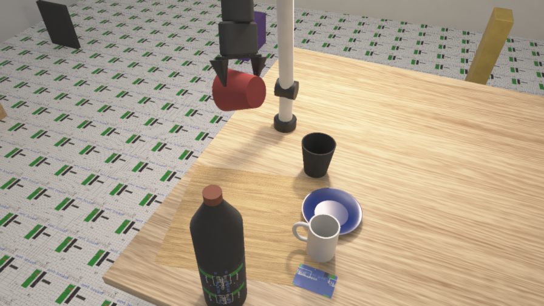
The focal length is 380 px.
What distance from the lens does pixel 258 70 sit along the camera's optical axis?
2.556 ft

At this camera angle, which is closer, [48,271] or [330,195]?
[330,195]

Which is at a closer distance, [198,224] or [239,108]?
[198,224]

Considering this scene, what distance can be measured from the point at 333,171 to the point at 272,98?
0.393 m

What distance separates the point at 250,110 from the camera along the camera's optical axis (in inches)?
49.67

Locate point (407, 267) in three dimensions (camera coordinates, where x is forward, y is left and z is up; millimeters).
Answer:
(839, -297, -251)

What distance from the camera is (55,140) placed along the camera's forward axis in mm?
2322

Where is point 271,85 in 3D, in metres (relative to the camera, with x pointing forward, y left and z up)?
(1.379, 0.001, 0.244)

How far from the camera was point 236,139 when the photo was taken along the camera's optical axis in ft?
3.782

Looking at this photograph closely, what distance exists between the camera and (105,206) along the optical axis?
1.947 metres

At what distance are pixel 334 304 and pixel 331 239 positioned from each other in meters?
0.129

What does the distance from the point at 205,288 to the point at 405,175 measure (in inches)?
24.57

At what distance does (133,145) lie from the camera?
2.299 metres

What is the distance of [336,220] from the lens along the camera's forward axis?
2.690ft

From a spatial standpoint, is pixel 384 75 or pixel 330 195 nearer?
pixel 330 195

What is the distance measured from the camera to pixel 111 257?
5.680 ft

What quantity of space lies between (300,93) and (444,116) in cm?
48.2
